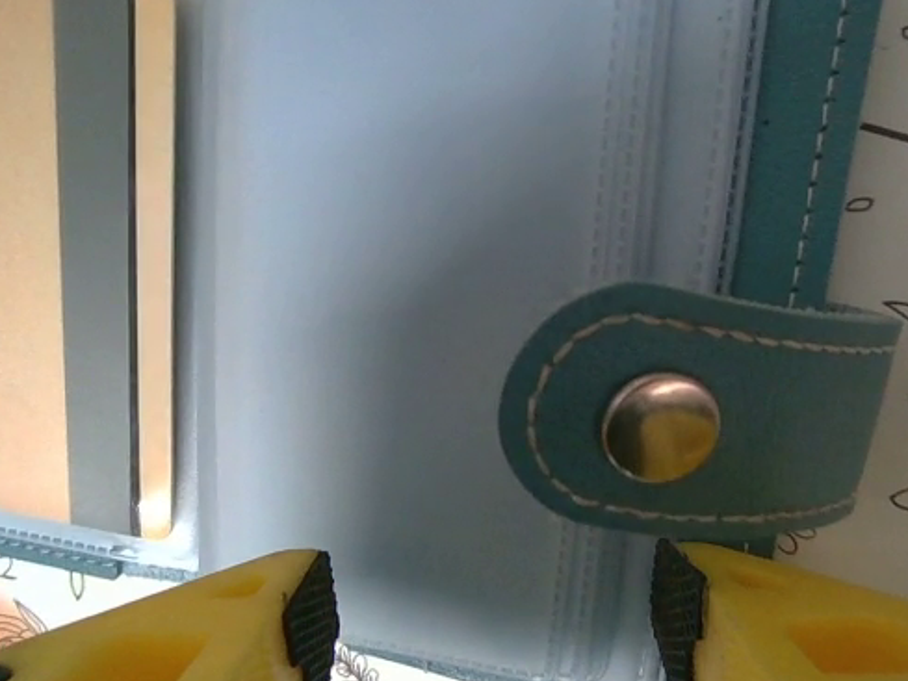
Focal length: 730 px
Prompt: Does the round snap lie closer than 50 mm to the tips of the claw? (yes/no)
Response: yes

